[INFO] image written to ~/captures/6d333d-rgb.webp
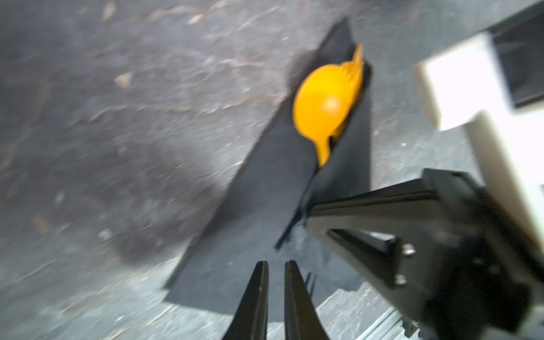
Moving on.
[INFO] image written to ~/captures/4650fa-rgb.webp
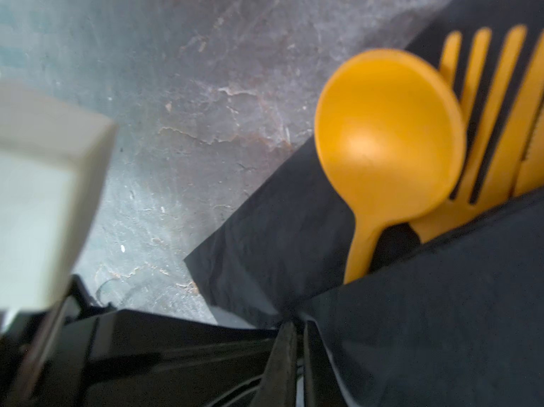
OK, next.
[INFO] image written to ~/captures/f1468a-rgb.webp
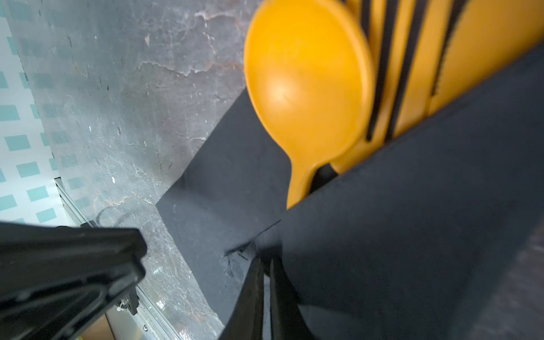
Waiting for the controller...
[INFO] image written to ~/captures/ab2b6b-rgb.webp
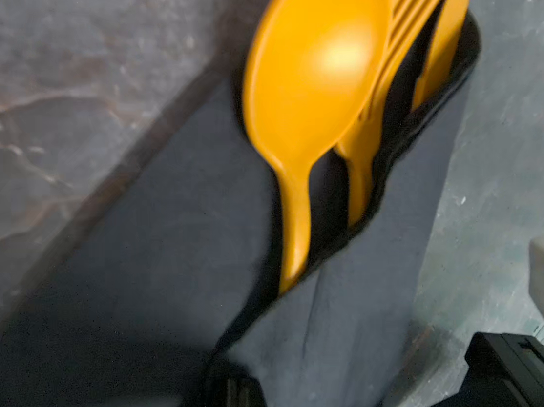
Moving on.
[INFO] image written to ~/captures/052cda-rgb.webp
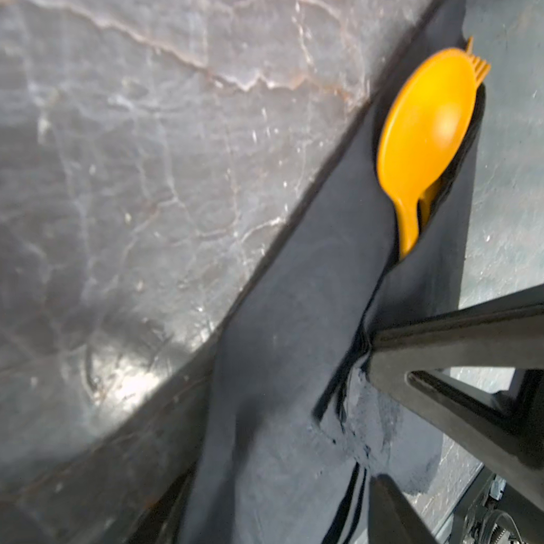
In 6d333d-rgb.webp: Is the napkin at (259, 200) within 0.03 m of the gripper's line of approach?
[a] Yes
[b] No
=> [a] Yes
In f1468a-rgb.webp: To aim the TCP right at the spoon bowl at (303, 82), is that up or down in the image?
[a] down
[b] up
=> [b] up
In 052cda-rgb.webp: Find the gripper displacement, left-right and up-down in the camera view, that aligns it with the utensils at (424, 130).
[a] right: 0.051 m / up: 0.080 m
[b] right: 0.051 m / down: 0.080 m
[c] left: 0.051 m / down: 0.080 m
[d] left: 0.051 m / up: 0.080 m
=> [a] right: 0.051 m / up: 0.080 m
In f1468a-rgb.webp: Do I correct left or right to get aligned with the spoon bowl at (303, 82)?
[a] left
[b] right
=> [b] right
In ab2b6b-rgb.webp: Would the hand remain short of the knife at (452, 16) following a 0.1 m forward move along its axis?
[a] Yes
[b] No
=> [b] No
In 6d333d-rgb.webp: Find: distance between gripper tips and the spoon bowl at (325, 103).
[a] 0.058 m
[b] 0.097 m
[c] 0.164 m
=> [b] 0.097 m
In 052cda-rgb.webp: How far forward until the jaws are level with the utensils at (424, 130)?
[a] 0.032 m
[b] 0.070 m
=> [b] 0.070 m
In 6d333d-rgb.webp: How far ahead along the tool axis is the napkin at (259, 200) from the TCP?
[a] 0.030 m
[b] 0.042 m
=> [b] 0.042 m
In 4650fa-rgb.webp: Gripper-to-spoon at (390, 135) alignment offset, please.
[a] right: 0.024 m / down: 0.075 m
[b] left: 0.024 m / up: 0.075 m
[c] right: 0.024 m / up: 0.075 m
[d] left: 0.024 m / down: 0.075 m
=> [c] right: 0.024 m / up: 0.075 m
